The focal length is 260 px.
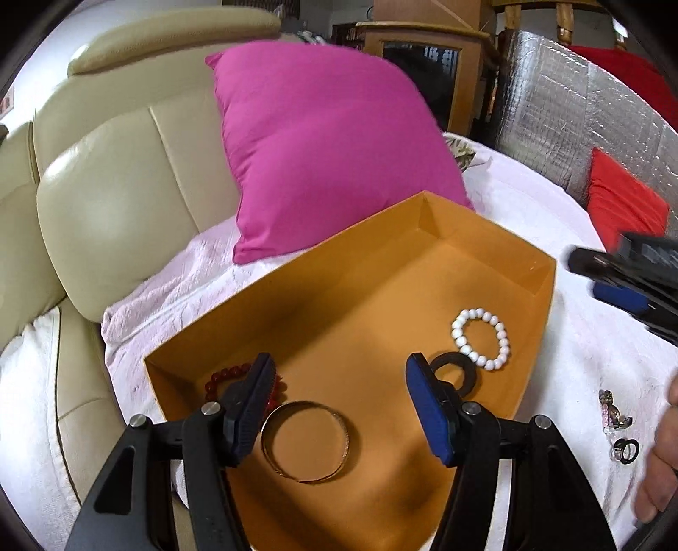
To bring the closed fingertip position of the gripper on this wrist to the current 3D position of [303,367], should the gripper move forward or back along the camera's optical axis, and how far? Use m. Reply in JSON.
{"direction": "forward", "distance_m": 0.072}

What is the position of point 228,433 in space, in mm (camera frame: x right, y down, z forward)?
(-32, 42, 64)

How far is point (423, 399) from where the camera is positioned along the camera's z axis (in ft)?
0.285

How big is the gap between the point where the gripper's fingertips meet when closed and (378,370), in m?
0.083

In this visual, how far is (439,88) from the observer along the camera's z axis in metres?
0.594

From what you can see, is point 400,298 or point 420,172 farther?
point 420,172

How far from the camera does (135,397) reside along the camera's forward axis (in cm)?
19.8

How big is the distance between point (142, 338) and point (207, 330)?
0.481 feet

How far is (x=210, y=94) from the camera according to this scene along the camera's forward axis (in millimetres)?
282

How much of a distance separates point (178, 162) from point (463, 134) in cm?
78.5

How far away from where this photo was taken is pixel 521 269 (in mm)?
264

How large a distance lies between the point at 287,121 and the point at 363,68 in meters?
0.173

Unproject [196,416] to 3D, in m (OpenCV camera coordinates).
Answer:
(-0.044, 0.039, 0.065)

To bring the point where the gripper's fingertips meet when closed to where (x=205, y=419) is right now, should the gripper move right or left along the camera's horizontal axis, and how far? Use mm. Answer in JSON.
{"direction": "left", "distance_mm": 40}

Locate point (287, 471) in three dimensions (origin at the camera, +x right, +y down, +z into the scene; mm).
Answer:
(-35, 124, 145)

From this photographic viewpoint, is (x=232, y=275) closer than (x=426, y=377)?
No

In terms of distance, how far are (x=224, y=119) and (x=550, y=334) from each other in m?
0.475

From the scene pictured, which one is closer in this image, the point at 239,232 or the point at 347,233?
the point at 347,233

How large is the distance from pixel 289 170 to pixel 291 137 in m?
0.040

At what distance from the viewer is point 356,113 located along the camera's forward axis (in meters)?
0.265

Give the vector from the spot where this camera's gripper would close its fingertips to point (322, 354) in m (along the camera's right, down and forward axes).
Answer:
(-0.013, 0.018, 0.082)

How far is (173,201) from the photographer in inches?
10.96

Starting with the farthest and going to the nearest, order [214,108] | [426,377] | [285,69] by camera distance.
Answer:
[214,108], [285,69], [426,377]

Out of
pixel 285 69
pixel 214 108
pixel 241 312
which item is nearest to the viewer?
pixel 241 312

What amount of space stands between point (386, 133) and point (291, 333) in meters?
0.265

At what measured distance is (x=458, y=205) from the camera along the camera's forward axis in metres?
0.292

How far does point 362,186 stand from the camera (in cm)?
27.8
